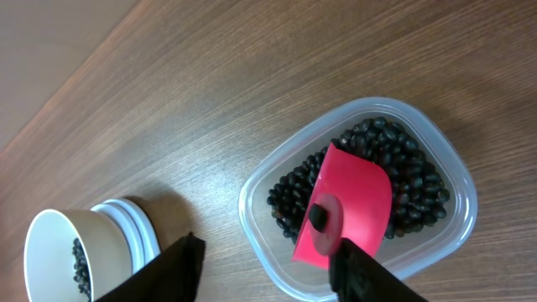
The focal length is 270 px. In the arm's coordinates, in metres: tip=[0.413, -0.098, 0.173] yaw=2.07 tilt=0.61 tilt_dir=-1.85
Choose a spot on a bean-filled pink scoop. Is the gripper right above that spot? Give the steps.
Bean-filled pink scoop: pixel (351, 193)
Where the gripper would land: (353, 185)
Offset right in the picture: about 0.010 m
Offset up in the picture: about 0.005 m, ignoring height (the point only appears below the landing spot because of the viewpoint)
Picture right, in the arm's axes = (cos(yaw), sin(yaw)) = (cos(2.07), sin(2.07)) = (-0.479, 0.878)
Picture up, in the arm's axes = (-sin(yaw), cos(yaw)) = (-0.878, -0.479)
Move = offset right * picture right + offset up * picture up = 0.010 * (-0.479, 0.878) + 0.005 * (-0.878, -0.479) = (-0.009, 0.006) m
New position = tip + move = (0.413, -0.098) + (-0.009, 0.006) = (0.404, -0.092) m
Distance to move = sqrt((-0.009)^2 + 0.006^2) = 0.011 m
Lined up (within 0.02 m)? 0.011 < 0.02, so yes
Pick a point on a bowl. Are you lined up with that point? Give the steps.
Bowl: pixel (59, 226)
Where the gripper would land: (353, 185)
Offset right in the picture: about -0.389 m
Offset up in the picture: about -0.077 m
Picture right, in the arm's axes = (cos(yaw), sin(yaw)) = (cos(2.07), sin(2.07)) = (-0.479, 0.878)
Picture up, in the arm's axes = (-sin(yaw), cos(yaw)) = (-0.878, -0.479)
Move = offset right * picture right + offset up * picture up = -0.389 * (-0.479, 0.878) + (-0.077) * (-0.878, -0.479) = (0.254, -0.305) m
New position = tip + move = (0.413, -0.098) + (0.254, -0.305) = (0.667, -0.403) m
Distance to move = sqrt(0.254^2 + (-0.305)^2) = 0.397 m
Lined up (within 0.02 m)? 0.397 >= 0.02, so no
